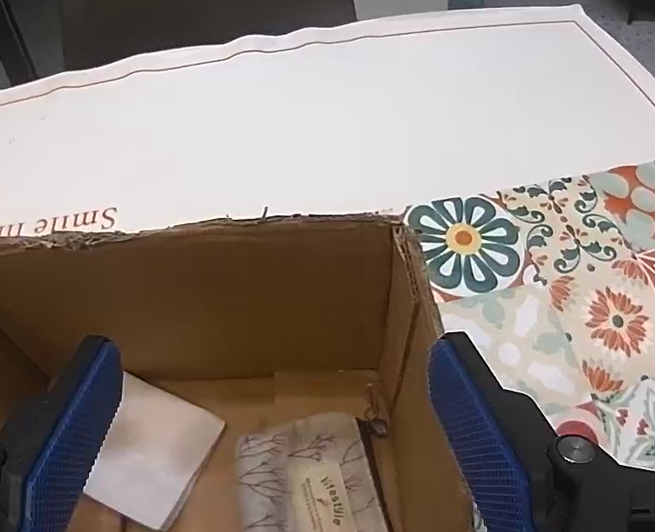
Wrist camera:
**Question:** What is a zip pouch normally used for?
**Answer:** It is used to hold and carry small items.

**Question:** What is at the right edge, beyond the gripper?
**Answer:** It is a colourful covering with floral and tile-like patterns.

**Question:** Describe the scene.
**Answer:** A gripper with two blue-padded fingers is held over an open cardboard box. Inside the box are a flat white folded item and a pouch printed with bare branches. Around the box are a white surface with a thin red line and a colourful patterned covering.

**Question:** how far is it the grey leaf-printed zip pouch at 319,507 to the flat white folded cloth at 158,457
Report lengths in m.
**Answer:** 0.099 meters

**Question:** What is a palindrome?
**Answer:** It is a word or phrase that reads the same forwards and backwards.

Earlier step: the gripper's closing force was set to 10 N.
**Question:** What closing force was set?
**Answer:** 10 N.

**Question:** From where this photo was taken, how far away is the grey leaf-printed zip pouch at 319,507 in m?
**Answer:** 0.267 meters

